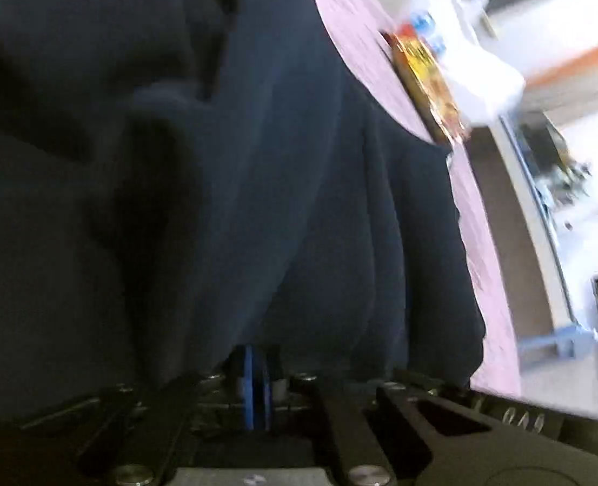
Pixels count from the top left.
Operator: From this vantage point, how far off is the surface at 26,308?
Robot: 0.096 metres
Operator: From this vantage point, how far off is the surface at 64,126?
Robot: 0.113 metres
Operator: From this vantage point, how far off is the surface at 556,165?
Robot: 1.993 metres
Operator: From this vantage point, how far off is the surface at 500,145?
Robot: 1.799 metres
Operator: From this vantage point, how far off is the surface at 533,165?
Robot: 2.055 metres
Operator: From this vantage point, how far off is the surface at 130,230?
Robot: 0.124 metres
